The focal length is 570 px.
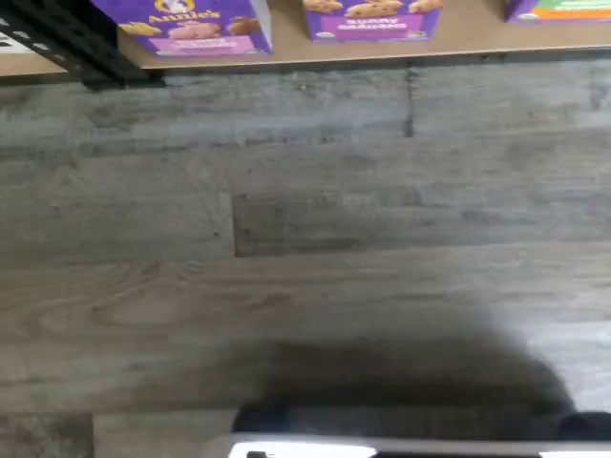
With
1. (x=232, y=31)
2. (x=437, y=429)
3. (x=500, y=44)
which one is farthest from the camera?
(x=437, y=429)

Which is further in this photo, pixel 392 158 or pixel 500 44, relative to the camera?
pixel 392 158

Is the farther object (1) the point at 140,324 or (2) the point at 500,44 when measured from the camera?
(1) the point at 140,324

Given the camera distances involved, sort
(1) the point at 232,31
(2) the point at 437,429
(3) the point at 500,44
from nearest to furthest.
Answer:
(1) the point at 232,31 < (3) the point at 500,44 < (2) the point at 437,429

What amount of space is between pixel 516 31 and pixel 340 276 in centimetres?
35.7

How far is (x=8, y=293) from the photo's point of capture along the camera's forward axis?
77.6 centimetres

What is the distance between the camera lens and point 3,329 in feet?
2.544

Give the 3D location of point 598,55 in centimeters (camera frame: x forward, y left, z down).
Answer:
(72.7, -35.7, -23.0)

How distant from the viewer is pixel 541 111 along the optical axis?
73.1 centimetres

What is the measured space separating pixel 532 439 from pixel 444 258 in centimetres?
24.8

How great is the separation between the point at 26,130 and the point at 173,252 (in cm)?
25.9

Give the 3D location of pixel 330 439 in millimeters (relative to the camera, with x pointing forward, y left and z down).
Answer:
(481, -14, 166)

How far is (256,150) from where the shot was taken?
75.4cm

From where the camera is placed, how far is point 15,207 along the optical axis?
30.59 inches

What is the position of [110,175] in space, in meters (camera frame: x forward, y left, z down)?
(0.767, 0.270, -0.085)

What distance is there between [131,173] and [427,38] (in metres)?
0.411

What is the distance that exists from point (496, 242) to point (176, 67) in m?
0.450

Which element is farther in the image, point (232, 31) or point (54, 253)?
point (54, 253)

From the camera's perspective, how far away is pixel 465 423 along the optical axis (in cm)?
72.8

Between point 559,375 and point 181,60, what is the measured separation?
1.962 feet

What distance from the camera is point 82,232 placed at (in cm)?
77.0

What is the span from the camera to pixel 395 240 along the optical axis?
73.9 centimetres

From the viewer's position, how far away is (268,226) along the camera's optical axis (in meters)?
0.751
